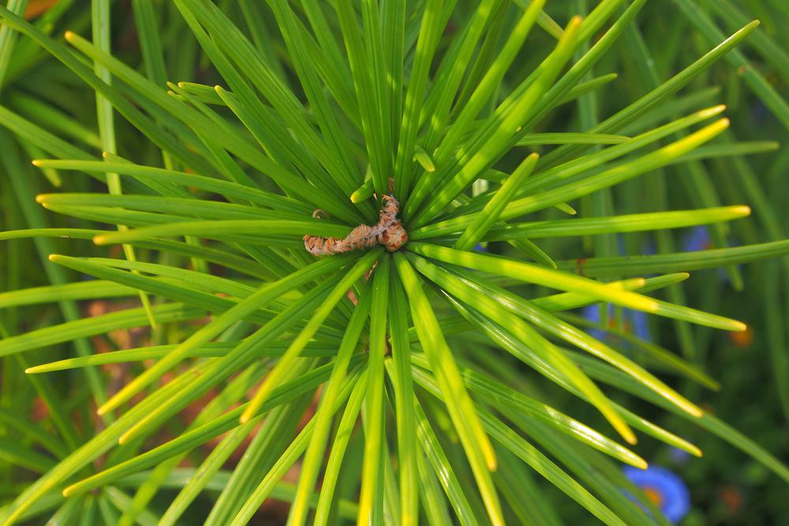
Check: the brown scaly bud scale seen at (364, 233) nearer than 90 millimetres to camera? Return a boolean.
false
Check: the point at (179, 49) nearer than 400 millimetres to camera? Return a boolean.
true
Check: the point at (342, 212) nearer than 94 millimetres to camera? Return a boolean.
false
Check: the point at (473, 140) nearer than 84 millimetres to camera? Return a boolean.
false
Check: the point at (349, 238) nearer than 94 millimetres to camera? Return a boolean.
false
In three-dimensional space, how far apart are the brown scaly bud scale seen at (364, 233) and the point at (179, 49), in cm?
13 centimetres
